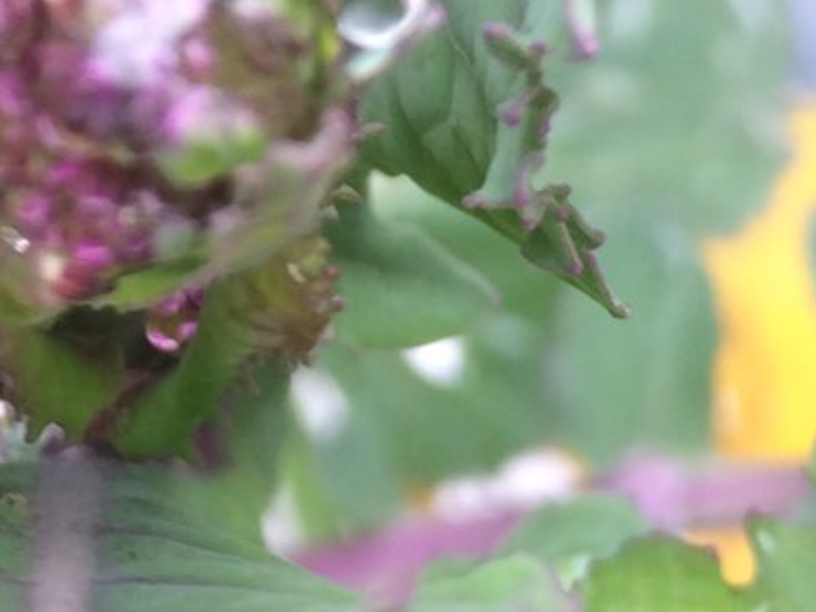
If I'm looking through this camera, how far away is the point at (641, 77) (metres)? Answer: ~0.31 metres.
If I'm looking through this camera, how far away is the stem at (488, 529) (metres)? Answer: ~0.23 metres.
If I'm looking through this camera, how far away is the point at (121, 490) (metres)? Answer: ~0.17 metres.
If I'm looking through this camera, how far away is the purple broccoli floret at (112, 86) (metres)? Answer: ~0.14 metres.
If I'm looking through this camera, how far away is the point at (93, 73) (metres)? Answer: ~0.14 metres.
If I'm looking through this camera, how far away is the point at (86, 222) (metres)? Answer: ~0.14 metres.
